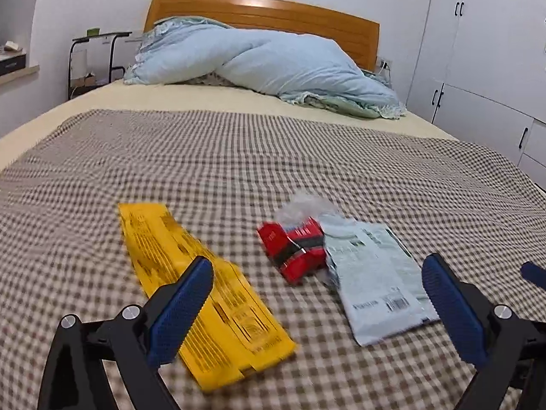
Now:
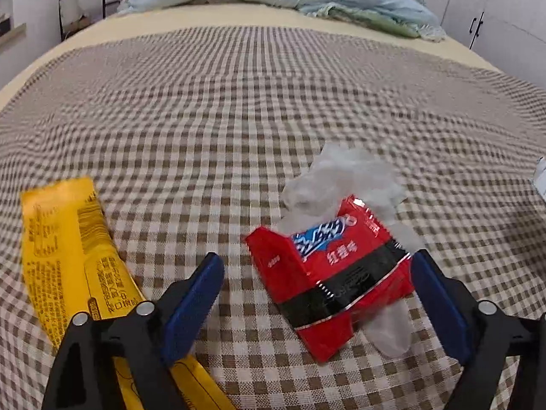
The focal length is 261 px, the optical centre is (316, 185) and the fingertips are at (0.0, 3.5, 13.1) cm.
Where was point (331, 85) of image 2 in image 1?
[302, 162]
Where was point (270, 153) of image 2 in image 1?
[264, 200]
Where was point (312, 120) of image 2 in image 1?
[289, 183]
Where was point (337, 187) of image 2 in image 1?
[302, 213]
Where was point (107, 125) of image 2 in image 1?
[153, 174]
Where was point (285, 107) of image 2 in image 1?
[272, 176]
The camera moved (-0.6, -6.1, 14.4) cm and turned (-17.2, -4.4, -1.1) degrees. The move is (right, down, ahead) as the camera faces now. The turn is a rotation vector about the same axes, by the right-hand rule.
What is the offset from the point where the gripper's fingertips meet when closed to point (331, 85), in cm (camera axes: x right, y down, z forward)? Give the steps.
In image 1: (302, 162)
Lens distortion: small
Corrected for the turn = (302, 162) rotated by (17.2, 4.4, 1.1) degrees = (323, 78)
Disparity in x = 323 - 331 = -8 px, too small to triangulate
Estimated depth ~ 29.6 cm
Right of the camera ~ 1.7 cm
Down from the camera ~ -11.9 cm
Offset = (right, down, depth) - fingertips = (1.7, -11.9, 29.6) - (0.0, 3.5, 13.1) = (1.7, -15.4, 16.5) cm
Between the fingers? no
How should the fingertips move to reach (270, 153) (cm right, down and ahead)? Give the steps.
In image 1: (264, 200)
Lens distortion: small
Corrected for the turn = (264, 200) rotated by (17.2, 4.4, 1.1) degrees = (284, 120)
Disparity in y = 120 - 153 = -33 px
Pixels from centre = 120 - 185 = -65 px
Depth = (focal length * move down - pixels from centre * move ahead) / disparity = (261 * (-6.1) - (-65) * 14.4) / (-33) = (-1592.1 - (-936)) / (-33) = -656.1 / (-33) = 19.9 cm
Right of the camera = (x - centre x) * depth / focal length = (270 - 316) * 19.9 / 261 = -3.5 cm
Down from the camera = (y - centre y) * depth / focal length = (153 - 185) * 19.9 / 261 = -2.4 cm
Offset = (right, down, depth) - fingertips = (-3.5, -2.4, 19.9) - (0.0, 3.5, 13.1) = (-3.5, -5.9, 6.8) cm
Between the fingers? no
